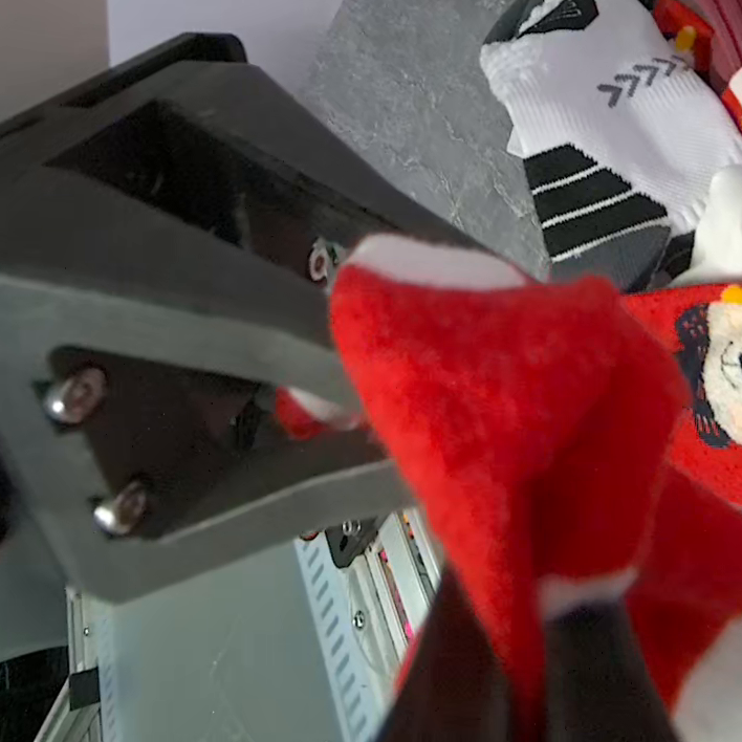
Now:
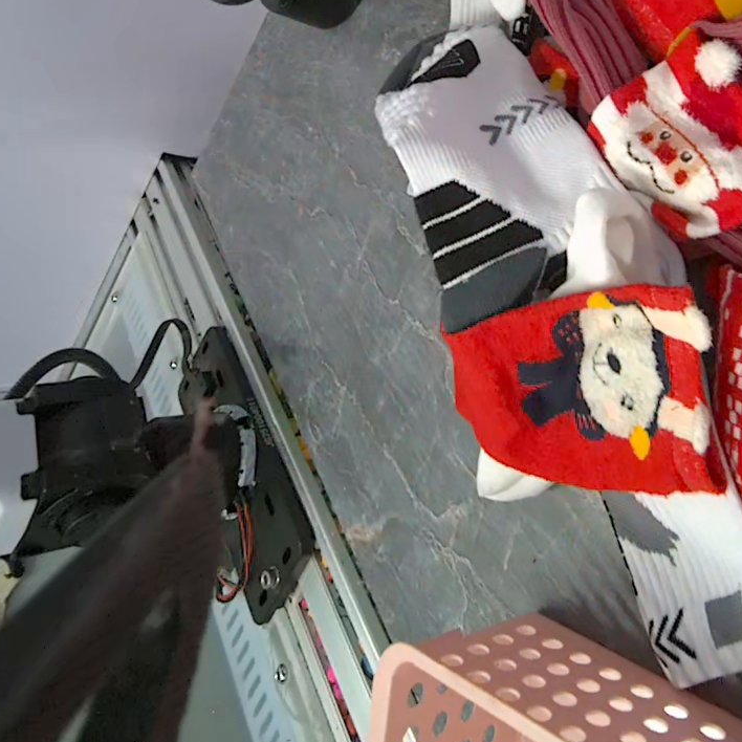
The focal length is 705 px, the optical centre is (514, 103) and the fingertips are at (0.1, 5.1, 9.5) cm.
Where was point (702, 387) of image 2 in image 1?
out of view
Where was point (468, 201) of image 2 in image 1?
[585, 168]
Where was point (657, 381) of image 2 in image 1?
out of view
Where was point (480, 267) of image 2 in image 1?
[595, 242]
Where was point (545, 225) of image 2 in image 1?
[670, 202]
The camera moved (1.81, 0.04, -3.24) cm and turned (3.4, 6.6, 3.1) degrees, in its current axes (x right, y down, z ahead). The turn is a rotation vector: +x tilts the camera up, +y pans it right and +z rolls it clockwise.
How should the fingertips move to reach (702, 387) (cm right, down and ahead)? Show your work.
Match in image 1: out of view, so can't triangulate
Depth by eye ≈ 25.7 cm
Right of the camera ≈ 6.9 cm
Down from the camera ≈ 9.7 cm
From the fingertips = (right, down, depth) - fingertips = (6.9, 9.7, 25.7) - (0.1, 5.1, 9.5) = (6.8, 4.6, 16.2) cm
Between the fingers? no
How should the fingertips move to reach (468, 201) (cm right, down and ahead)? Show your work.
Match in image 1: (585, 168)
Lens distortion: small
With the camera's turn undone = (585, 168) rotated by (-3.4, -6.6, -3.1) degrees = (508, 208)
Disparity in x = 508 - 468 = 40 px
Pixels from centre = 508 - 514 = -6 px
Depth = (focal length * move right - pixels from centre * move ahead) / disparity = (705 * 1.81 - (-6) * (-3.24)) / 40 = (1276.05 - 19.44) / 40 = 1256.61 / 40 = 31.4 cm
Right of the camera ≈ -2.0 cm
Down from the camera ≈ 4.1 cm
From the fingertips = (right, down, depth) - fingertips = (-2.0, 4.1, 31.4) - (0.1, 5.1, 9.5) = (-2.1, -1.0, 21.9) cm
Between the fingers? no
